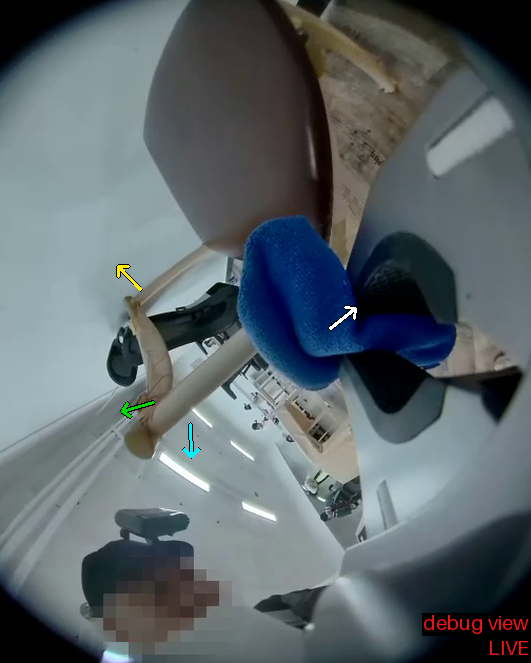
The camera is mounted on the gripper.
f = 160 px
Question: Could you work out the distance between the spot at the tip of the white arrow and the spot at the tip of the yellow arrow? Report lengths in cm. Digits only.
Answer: 74.4

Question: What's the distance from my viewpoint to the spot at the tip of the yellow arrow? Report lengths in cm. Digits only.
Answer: 44.8

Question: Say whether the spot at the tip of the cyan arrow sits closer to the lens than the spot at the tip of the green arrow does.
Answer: no

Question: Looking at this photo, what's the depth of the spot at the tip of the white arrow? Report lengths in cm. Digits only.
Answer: 7.7

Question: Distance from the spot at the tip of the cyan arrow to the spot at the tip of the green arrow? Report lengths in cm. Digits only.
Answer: 209.9

